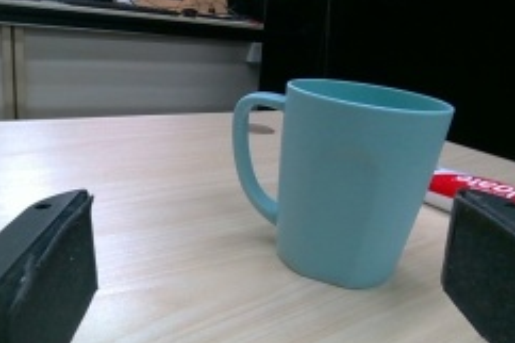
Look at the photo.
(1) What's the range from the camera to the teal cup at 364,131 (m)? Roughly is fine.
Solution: I'd say 0.21 meters.
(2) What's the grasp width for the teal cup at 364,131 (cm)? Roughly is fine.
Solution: 11 centimeters, roughly.
